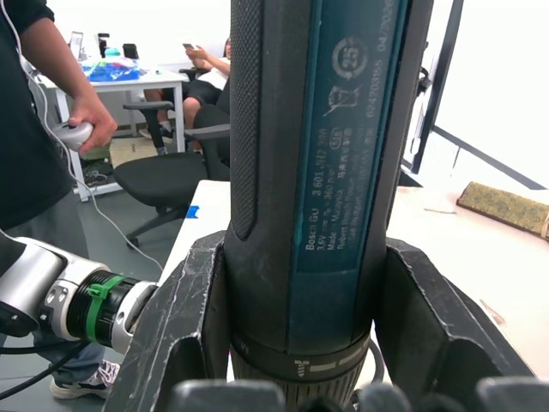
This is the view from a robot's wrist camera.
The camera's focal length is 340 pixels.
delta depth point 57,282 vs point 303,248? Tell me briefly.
Point 57,282 is farther by 19.9 cm.
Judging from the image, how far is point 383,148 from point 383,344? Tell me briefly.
Roughly 4.7 cm.
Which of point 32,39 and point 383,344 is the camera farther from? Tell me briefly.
That would be point 32,39.
